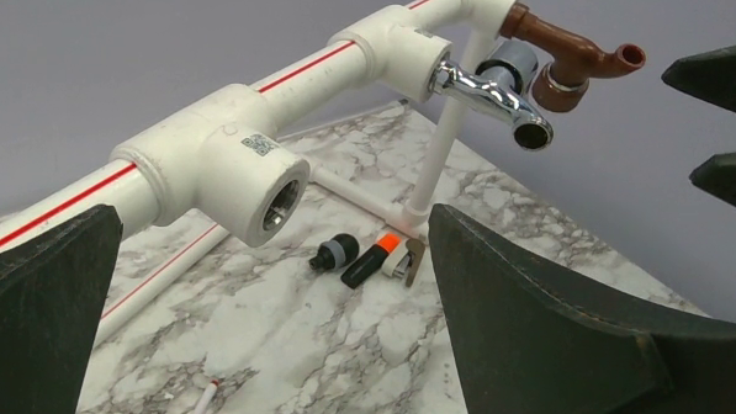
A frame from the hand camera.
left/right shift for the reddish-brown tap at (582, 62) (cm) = 21.8 to the right
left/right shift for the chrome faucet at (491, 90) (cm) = 11.2 to the right
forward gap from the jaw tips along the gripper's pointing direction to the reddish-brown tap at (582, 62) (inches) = 8.5
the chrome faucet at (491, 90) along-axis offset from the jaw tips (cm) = 12.6
